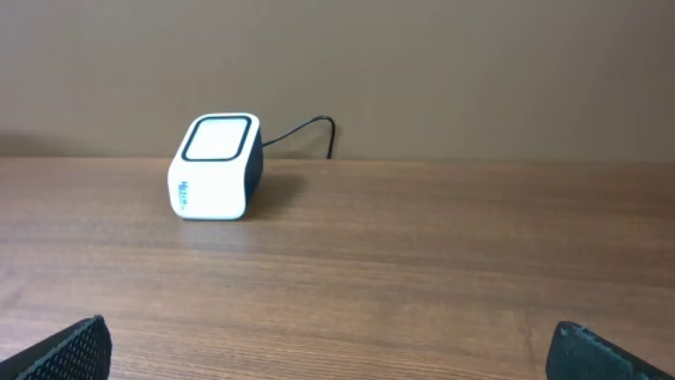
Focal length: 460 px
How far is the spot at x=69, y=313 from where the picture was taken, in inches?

It's roughly 15.2 in from the lens.

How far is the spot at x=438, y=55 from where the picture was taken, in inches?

It's roughly 21.8 in from the lens.

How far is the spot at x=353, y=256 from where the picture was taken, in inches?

It's roughly 17.1 in from the lens.

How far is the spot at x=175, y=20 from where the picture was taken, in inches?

It's roughly 23.1 in from the lens.

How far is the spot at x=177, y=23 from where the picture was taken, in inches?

It's roughly 23.2 in from the lens.

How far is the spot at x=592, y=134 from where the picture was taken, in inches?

It's roughly 22.4 in from the lens.

